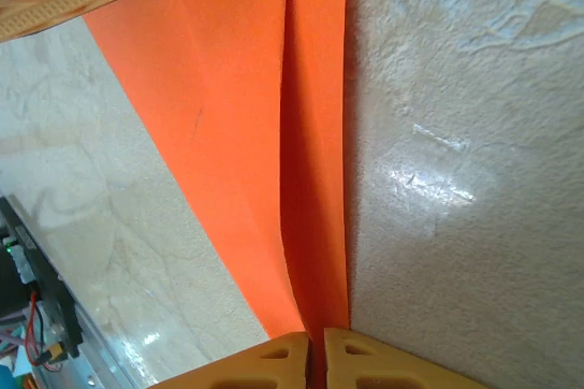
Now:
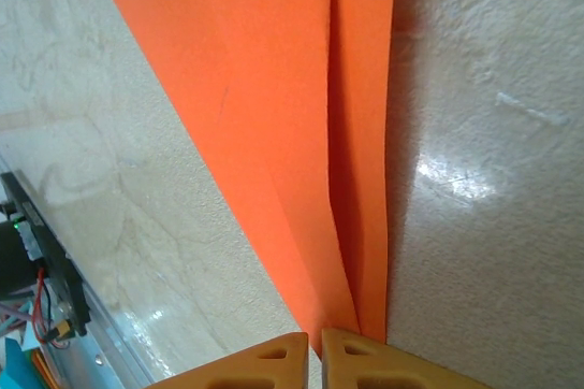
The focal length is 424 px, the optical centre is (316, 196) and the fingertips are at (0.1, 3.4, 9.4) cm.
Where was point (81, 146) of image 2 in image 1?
[72, 171]
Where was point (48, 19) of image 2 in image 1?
[42, 54]
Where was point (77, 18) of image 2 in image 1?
[69, 54]
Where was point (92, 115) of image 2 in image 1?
[84, 142]
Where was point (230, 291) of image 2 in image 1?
[212, 303]
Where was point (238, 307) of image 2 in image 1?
[220, 318]
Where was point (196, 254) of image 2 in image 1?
[181, 269]
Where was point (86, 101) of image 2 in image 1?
[77, 129]
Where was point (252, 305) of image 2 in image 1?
[232, 315]
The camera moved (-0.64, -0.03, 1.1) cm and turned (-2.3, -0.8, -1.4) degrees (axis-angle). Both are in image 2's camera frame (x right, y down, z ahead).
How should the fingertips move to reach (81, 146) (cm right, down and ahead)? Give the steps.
Match in image 1: (72, 171)
Lens distortion: small
Corrected for the turn = (72, 171) rotated by (2.3, 0.8, 1.4) degrees = (80, 148)
Parallax in y = 148 - 146 = 2 px, too small to triangulate
Depth by eye ≈ 19.9 cm
Right of the camera = (x - centre x) · depth / focal length = (81 - 316) · 19.9 / 424 = -11.0 cm
Down from the camera = (y - centre y) · depth / focal length = (146 - 196) · 19.9 / 424 = -2.3 cm
Offset = (right, down, depth) - fingertips = (-11.0, -2.3, 19.9) - (0.1, 3.4, 9.4) = (-11.1, -5.7, 10.5) cm
Would the fingertips close on that exact spot? no
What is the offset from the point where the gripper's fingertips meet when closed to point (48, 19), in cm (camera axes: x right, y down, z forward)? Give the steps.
Match in image 1: (42, 54)
Lens distortion: small
Corrected for the turn = (42, 54) rotated by (2.3, 0.8, 1.4) degrees = (50, 29)
Parallax in y = 29 - 19 = 10 px
Pixels from centre = 29 - 196 = -167 px
Depth = (focal length · move down - pixels from centre · move ahead) / parallax = (424 · (-0.03) - (-167) · 1.1) / 10 = (-12.72 - (-183.7)) / 10 = 170.98 / 10 = 17.1 cm
Right of the camera = (x - centre x) · depth / focal length = (48 - 316) · 17.1 / 424 = -10.8 cm
Down from the camera = (y - centre y) · depth / focal length = (19 - 196) · 17.1 / 424 = -7.1 cm
Offset = (right, down, depth) - fingertips = (-10.8, -7.1, 17.1) - (0.1, 3.4, 9.4) = (-10.9, -10.5, 7.7) cm
Would the fingertips close on that exact spot? no
